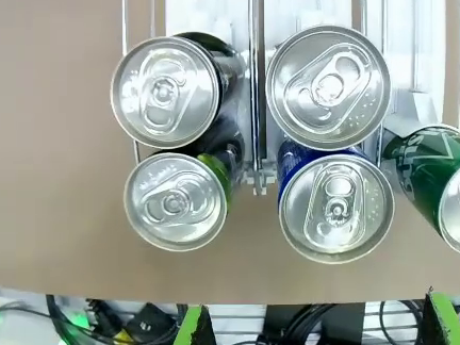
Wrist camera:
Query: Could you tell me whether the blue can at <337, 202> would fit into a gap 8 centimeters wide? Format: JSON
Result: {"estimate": true}
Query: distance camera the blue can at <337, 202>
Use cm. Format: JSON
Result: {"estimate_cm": 16.4}
